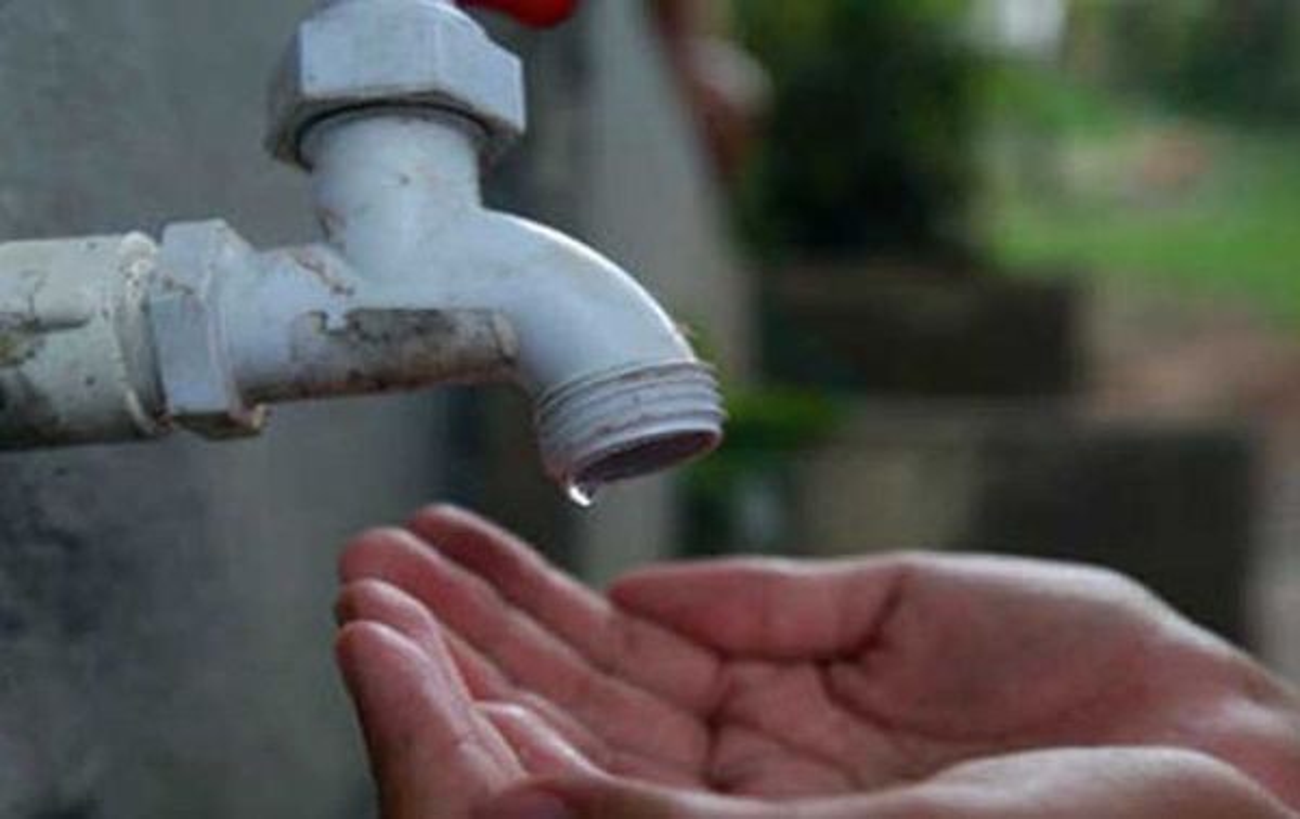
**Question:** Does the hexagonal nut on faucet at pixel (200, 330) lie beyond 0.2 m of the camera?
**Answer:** yes

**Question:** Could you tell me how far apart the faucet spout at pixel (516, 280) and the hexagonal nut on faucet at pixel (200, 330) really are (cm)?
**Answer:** 4.3 cm

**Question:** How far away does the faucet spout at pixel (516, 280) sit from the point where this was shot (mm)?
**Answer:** 516 mm

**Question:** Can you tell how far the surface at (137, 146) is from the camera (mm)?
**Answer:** 614 mm

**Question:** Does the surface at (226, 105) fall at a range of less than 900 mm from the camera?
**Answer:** yes

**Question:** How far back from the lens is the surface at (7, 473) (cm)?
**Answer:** 54.5 cm

